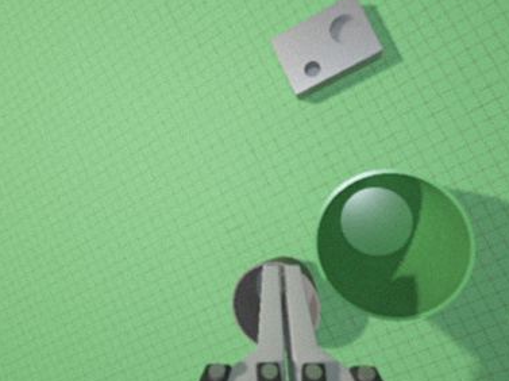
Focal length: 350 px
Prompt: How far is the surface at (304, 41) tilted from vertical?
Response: 90°.

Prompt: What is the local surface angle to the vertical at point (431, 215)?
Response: 11°.

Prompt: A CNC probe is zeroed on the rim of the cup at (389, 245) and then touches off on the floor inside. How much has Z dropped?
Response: 0.073 m.

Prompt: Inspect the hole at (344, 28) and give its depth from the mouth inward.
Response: 0.008 m.

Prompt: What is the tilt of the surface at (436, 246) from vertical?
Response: 9°.

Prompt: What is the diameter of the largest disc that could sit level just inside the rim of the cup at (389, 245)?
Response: 0.068 m.

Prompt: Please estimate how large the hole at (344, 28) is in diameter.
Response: 0.019 m.

